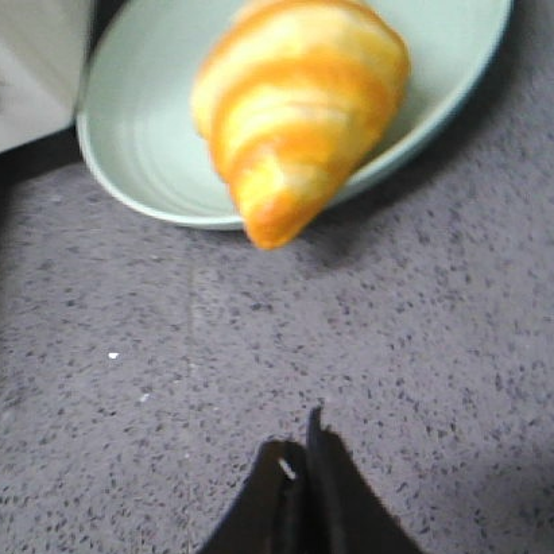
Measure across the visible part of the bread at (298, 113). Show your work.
Physical size ≈ 6.9 cm
Endpoints: (218, 42), (359, 166)
Apparent size = √((359 − 218)² + (166 − 42)²) = 188 px
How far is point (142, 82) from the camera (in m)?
0.33
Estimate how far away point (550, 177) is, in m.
0.23
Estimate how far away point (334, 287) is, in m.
0.25
